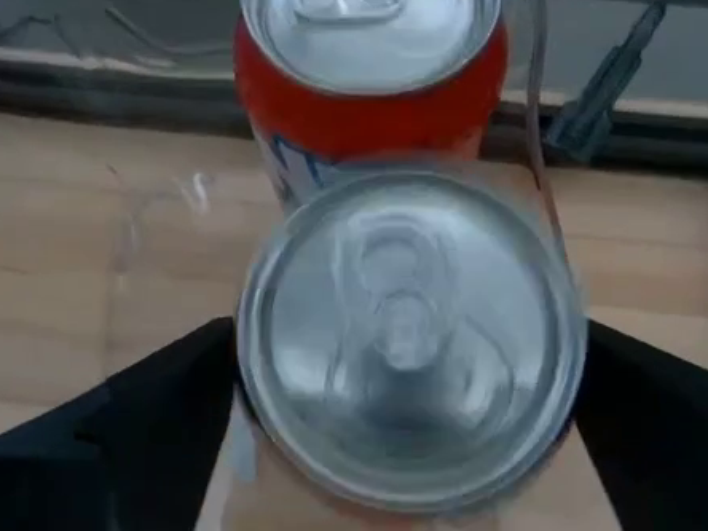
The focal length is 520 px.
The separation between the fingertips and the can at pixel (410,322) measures 0.026 m.
